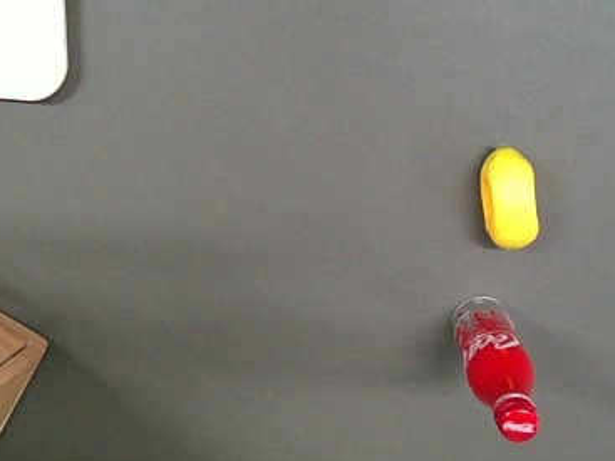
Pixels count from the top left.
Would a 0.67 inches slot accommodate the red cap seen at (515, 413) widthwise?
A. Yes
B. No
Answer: B.
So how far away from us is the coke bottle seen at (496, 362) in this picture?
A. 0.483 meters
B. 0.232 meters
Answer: A.
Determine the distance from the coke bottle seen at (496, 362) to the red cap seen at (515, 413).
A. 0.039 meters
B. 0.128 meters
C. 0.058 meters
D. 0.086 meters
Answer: C.
